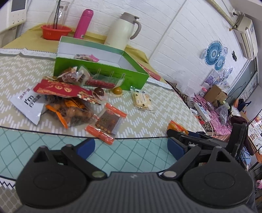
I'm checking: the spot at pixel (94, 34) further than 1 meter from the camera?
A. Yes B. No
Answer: B
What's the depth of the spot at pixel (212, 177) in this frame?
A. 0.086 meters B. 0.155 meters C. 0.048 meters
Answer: C
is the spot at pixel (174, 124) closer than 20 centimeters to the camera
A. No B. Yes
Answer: A
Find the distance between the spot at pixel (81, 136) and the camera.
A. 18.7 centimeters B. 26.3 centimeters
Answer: A
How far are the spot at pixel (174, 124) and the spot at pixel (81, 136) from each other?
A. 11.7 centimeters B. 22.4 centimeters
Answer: B
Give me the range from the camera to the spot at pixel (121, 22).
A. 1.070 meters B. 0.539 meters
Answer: B
